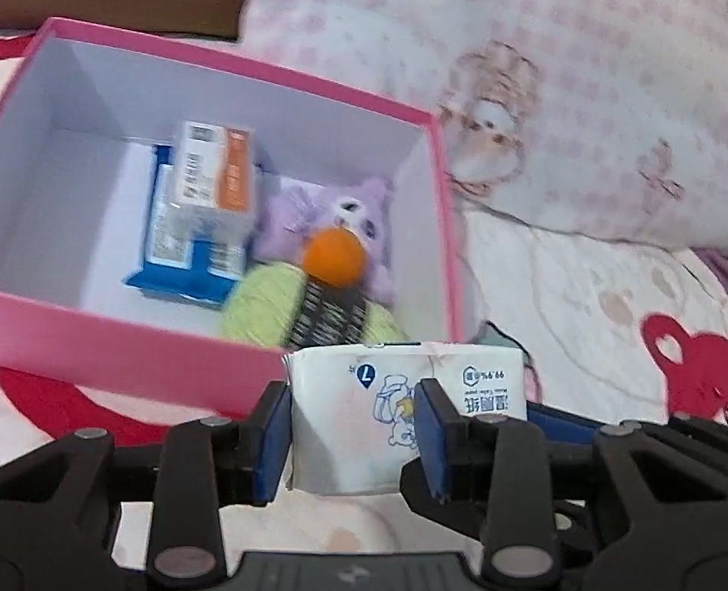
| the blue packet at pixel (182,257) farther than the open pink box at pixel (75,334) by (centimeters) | 11.1 |
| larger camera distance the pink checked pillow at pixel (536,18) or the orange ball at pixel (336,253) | pink checked pillow |
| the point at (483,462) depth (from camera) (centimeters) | 10.4 |
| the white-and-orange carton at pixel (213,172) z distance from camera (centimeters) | 36.9 |
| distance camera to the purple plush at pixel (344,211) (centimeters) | 41.5 |
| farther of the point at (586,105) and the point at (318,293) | point at (586,105) |
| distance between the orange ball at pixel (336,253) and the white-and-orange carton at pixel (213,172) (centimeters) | 9.9 |
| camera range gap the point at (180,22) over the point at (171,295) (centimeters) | 8.4 |
